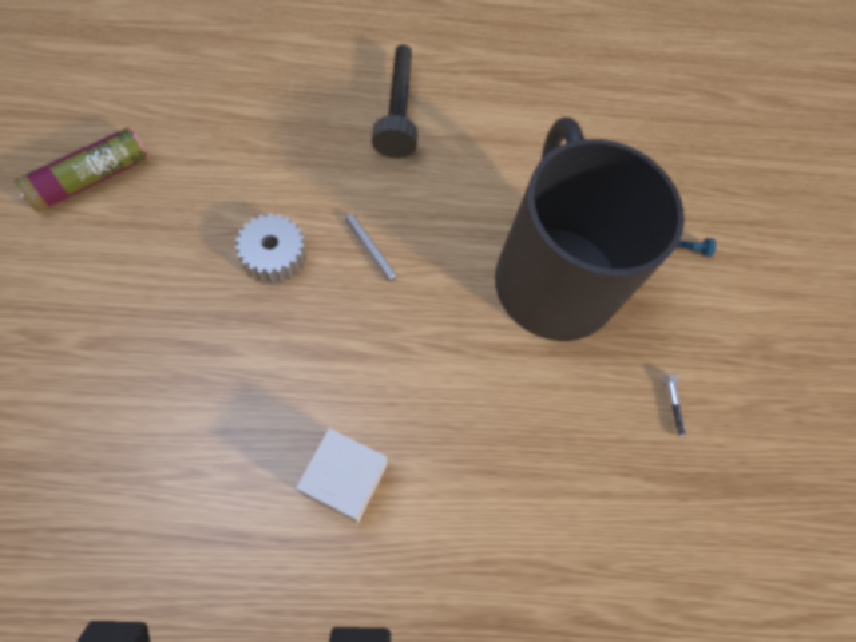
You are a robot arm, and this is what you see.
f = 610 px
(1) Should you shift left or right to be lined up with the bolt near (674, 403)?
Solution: right
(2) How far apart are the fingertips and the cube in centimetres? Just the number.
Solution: 17.9
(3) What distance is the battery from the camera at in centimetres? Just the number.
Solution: 34.9
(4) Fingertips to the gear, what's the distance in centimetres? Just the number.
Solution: 27.1
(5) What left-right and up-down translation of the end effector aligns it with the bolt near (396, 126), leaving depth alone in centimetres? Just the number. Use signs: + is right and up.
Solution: (0.8, 7.3)
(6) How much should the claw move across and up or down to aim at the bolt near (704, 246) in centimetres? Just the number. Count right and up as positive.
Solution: (19.9, 0.2)
